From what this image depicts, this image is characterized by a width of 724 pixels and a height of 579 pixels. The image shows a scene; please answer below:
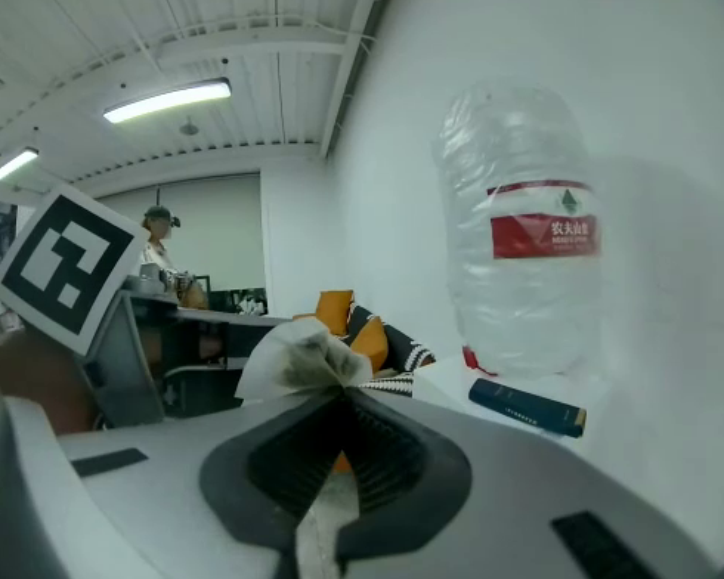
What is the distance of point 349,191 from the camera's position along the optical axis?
213.4 centimetres

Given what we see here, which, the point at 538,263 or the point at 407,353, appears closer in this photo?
the point at 538,263

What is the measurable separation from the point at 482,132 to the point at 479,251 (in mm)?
176

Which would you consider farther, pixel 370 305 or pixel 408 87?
pixel 370 305

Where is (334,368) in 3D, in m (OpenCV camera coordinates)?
(-0.014, 0.041, 0.112)

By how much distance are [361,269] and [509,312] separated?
1.746 meters

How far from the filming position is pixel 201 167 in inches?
100.07

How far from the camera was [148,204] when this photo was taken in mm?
2500

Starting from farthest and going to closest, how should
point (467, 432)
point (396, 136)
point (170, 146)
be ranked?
point (170, 146), point (396, 136), point (467, 432)

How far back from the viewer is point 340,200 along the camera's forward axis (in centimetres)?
255.8

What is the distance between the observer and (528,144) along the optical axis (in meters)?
0.230

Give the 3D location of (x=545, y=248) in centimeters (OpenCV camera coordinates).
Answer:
(23.3, -4.9, 23.9)

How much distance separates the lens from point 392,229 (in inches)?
51.38

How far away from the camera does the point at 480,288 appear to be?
0.318 meters

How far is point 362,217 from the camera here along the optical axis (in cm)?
182.5

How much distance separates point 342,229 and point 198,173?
2346 millimetres

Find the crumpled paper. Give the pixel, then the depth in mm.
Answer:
(299,358), 107 mm

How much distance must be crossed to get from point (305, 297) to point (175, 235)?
2247 millimetres
